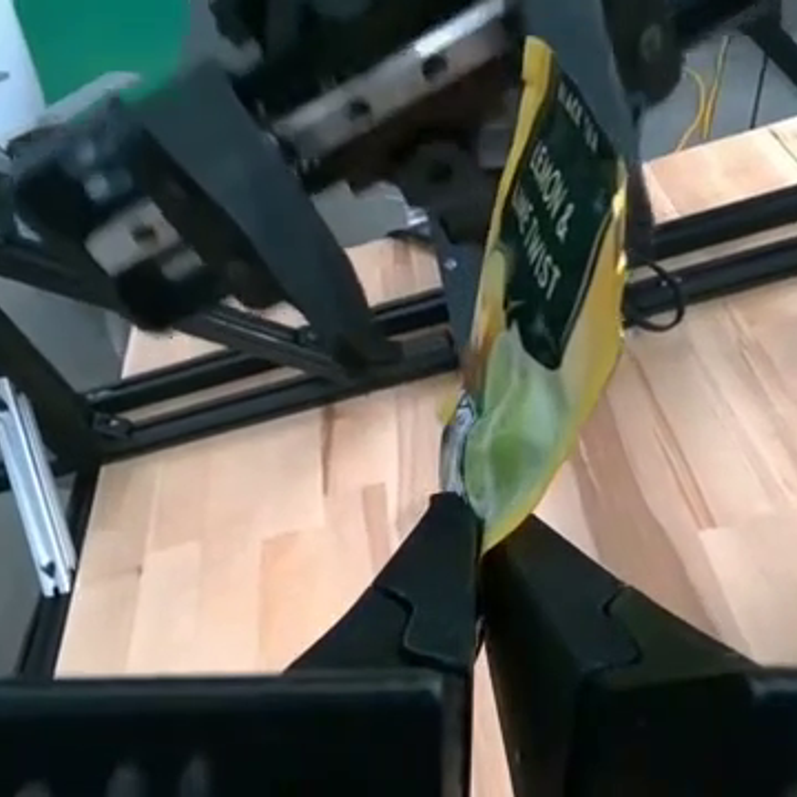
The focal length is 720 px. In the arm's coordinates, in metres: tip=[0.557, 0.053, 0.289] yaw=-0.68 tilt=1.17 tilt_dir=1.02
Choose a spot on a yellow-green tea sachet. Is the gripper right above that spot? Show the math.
Yellow-green tea sachet: at (541, 266)
Going straight down, the gripper lands at: (482, 521)
Error right in the image ~ 0.017 m
Error up in the image ~ 0.016 m
Image right, in the arm's axes = (cos(yaw), sin(yaw)) = (cos(-0.68), sin(-0.68)) = (0.778, -0.629)
Image up, in the arm's axes = (-sin(yaw), cos(yaw)) = (0.629, 0.778)
Move = error right * image right + error up * image up = 0.017 * (0.778, -0.629) + 0.016 * (0.629, 0.778) = (0.023, 0.002) m
Target = tip + move = (0.557, 0.053) + (0.023, 0.002) = (0.580, 0.055) m
Length of the move = sqrt(0.023**2 + 0.002**2) = 0.023 m
Lined up (within 0.02 m)? 0.023 >= 0.02, so no
